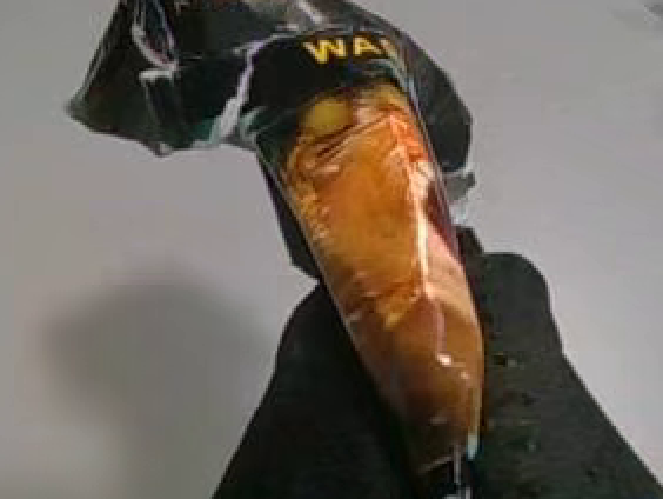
So how far is the orange-black wrapper near (316, 132) from the spot at (172, 69), in cm? Answer in a sentence.
=> The spot at (172, 69) lies at a distance from the orange-black wrapper near (316, 132) of about 1.2 cm.
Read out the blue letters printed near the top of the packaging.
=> The letters are yellow, not blue, and the part that can be read says "WA".
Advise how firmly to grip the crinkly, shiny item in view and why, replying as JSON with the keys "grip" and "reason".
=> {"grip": "gentle", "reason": "The thin, flexible packaging could tear or crumple if squeezed hard."}
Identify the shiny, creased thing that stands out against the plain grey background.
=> a crumpled plastic wrapper
